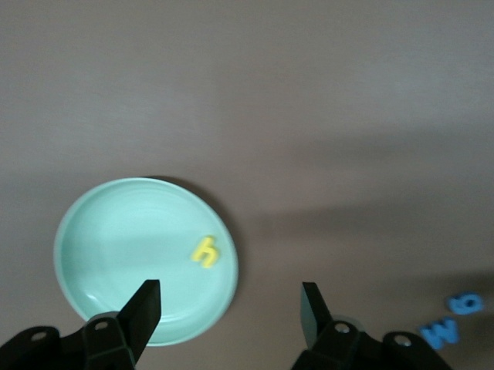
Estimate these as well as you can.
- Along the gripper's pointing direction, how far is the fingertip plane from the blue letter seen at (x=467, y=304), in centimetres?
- The blue letter seen at (x=467, y=304): 18 centimetres.
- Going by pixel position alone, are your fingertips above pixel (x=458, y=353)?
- Yes.
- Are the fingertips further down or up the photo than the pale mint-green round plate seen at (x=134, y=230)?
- The fingertips are further down in the photo.
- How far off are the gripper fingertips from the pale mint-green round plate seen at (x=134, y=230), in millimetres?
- About 217 millimetres.
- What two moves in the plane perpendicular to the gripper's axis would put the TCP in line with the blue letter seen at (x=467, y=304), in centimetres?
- In the tool frame, pointing the fingers straight at the blue letter seen at (x=467, y=304) calls for a shift of 27 centimetres to the right and 9 centimetres down.
